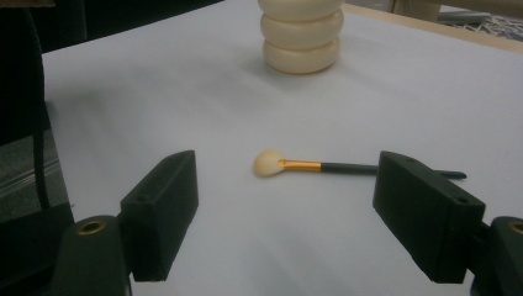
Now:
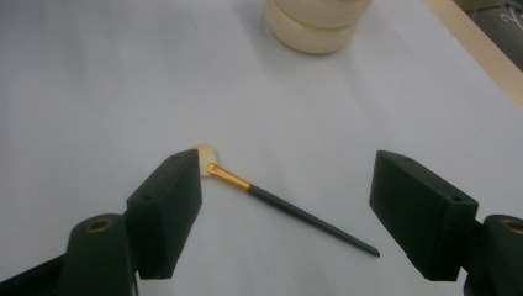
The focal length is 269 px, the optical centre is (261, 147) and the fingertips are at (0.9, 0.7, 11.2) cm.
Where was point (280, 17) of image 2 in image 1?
[278, 53]
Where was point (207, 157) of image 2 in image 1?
[275, 156]
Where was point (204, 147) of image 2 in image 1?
[268, 150]
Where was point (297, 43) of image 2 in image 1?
[298, 68]
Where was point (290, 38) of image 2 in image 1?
[292, 65]
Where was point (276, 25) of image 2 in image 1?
[276, 60]
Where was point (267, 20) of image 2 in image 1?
[267, 61]
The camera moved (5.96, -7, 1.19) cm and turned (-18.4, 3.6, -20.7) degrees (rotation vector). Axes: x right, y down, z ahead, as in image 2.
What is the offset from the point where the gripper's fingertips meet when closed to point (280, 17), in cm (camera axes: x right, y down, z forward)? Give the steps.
Same point in image 1: (278, 53)
Lens distortion: small
Without the rotation = (278, 53) rotated by (18.4, -3.6, 20.7) degrees = (318, -45)
Disparity in y = -45 - 17 = -62 px
Pixels from centre = -45 - 147 = -192 px
Depth = (focal length * move down - pixels from centre * move ahead) / disparity = (269 * (-7) - (-192) * 1.19) / (-62) = (-1883 - (-228.48)) / (-62) = -1654.52 / (-62) = 26.7 cm
Right of the camera = (x - centre x) * depth / focal length = (280 - 261) * 26.7 / 269 = 1.9 cm
Down from the camera = (y - centre y) * depth / focal length = (17 - 147) * 26.7 / 269 = -12.9 cm
From the fingertips = (right, down, depth) - fingertips = (1.9, -12.9, 26.7) - (0.9, 0.7, 11.2) = (1.0, -13.6, 15.5) cm
Would closing now pinch that exact spot? no
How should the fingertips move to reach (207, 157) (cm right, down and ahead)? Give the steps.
Same point in image 1: (275, 156)
Lens distortion: small
Without the rotation = (275, 156) rotated by (18.4, -3.6, 20.7) degrees = (270, 71)
Disparity in y = 71 - 157 = -86 px
Pixels from centre = 71 - 147 = -76 px
Depth = (focal length * move down - pixels from centre * move ahead) / disparity = (269 * (-7) - (-76) * 1.19) / (-86) = (-1883 - (-90.44)) / (-86) = -1792.56 / (-86) = 20.8 cm
Right of the camera = (x - centre x) * depth / focal length = (207 - 261) * 20.8 / 269 = -4.2 cm
Down from the camera = (y - centre y) * depth / focal length = (157 - 147) * 20.8 / 269 = 0.8 cm
From the fingertips = (right, down, depth) - fingertips = (-4.2, 0.8, 20.8) - (0.9, 0.7, 11.2) = (-5.1, 0.1, 9.6) cm
Would closing now pinch that exact spot? no
